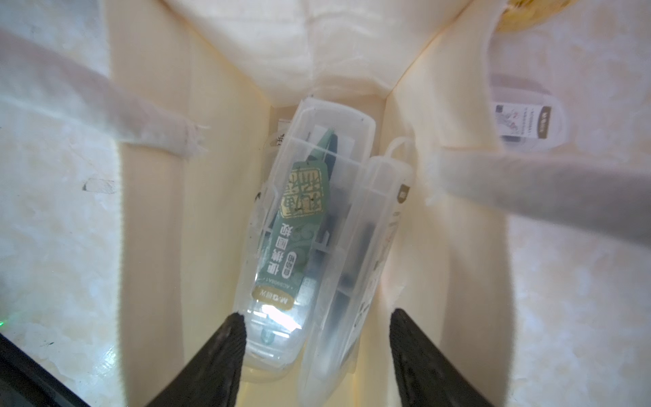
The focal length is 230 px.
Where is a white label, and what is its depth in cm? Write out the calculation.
Location: (523, 120)
Endpoints: (520, 137), (522, 104)
Apparent size = √((522 - 520)² + (137 - 104)²) = 33 px
Actual size ≈ 2.6 cm
Distance from the camera = focal length · actual size / apparent size = 230 · 2.6 / 33 = 18.1 cm
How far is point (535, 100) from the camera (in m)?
0.199
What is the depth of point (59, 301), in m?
0.221
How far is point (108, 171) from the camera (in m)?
0.211
